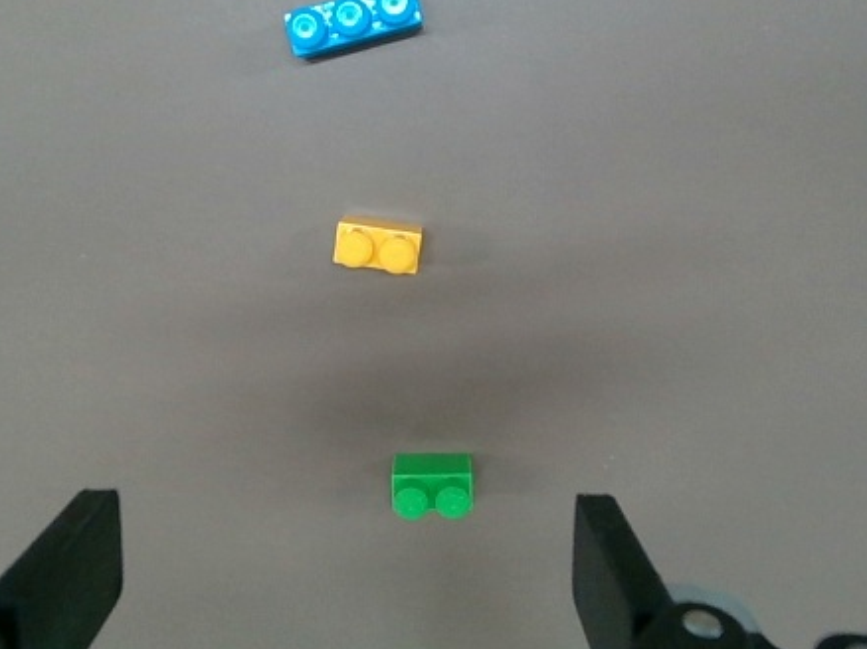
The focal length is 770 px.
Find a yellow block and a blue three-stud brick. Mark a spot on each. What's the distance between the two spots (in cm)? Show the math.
Yellow block: at (369, 242), depth ≈ 56.2 cm
Blue three-stud brick: at (375, 14), depth ≈ 53.4 cm
Gap in the image plane ≈ 15.9 cm
Depth gap = 56.2 − 53.4 = 2.8 cm
Total distance = √(gap in the image plane² + depth gap²) = √(15.9² + 2.8²) = 16.1 cm
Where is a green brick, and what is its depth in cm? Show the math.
Location: (426, 479)
Edges: (392, 486), (472, 486)
Apparent size = 472 − 392 = 80 px
Actual size ≈ 6.1 cm
Distance from the camera = focal length × actual size / apparent size = 770 × 6.1 / 80 = 58.7 cm
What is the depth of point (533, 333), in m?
0.61
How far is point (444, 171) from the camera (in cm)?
59.2
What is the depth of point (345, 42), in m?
0.55
